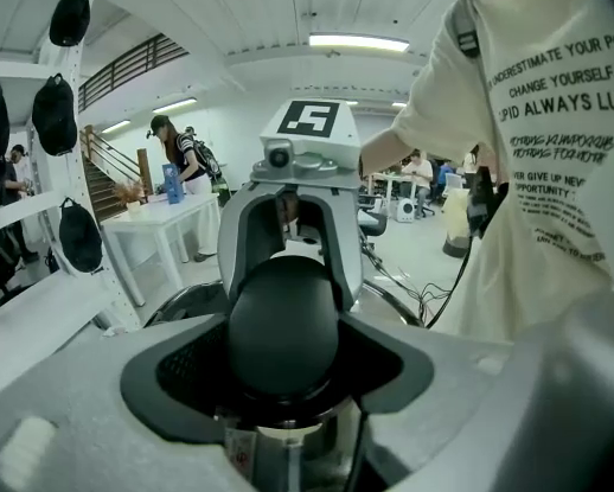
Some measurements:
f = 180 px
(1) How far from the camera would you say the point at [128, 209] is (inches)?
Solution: 34.1 in
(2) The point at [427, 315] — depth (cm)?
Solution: 121.2 cm
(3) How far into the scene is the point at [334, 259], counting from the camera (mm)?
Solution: 113 mm
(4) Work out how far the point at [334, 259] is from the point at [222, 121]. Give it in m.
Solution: 4.549 m
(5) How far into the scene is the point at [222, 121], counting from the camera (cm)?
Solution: 316.6 cm
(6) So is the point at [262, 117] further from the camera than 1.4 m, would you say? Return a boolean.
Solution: True
